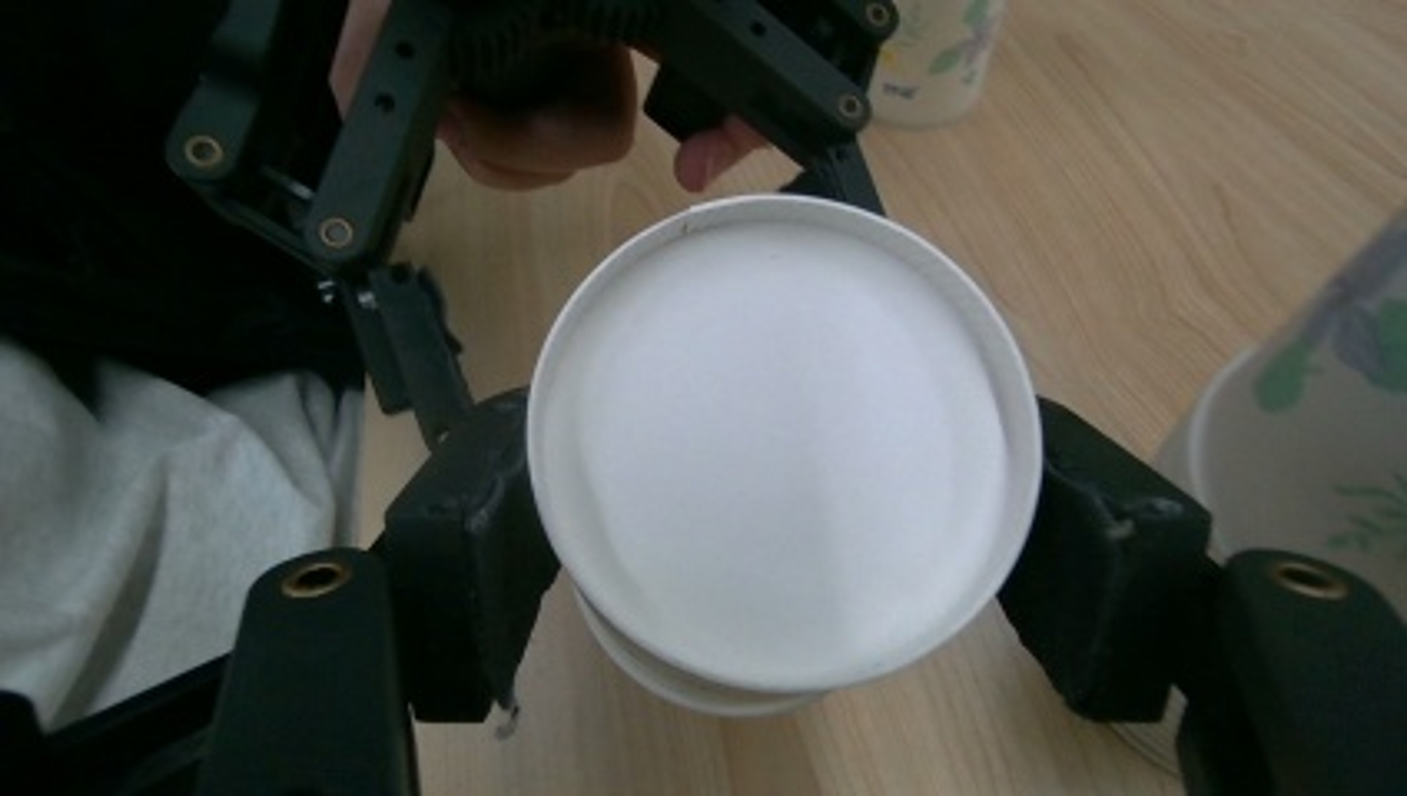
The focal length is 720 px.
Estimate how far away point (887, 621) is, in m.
0.07
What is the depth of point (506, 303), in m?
0.31
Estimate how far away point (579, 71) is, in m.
0.18
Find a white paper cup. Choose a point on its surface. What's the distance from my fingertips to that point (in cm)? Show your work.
Where the fingertips would meet: at (758, 439), depth ≈ 11.2 cm
White paper cup: at (784, 426), depth ≈ 7.4 cm
Ahead = object depth − fingertip depth = 7.4 − 11.2 = -3.8 cm
Right of the fingertips ≈ 0.0 cm
Down from the fingertips ≈ -0.4 cm
Distance = √(ahead² + right² + down²) = √((-3.8)² + 0.0² + (-0.4)²) = 3.8 cm
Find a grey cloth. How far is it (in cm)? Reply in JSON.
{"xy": [174, 489], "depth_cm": 25.0}
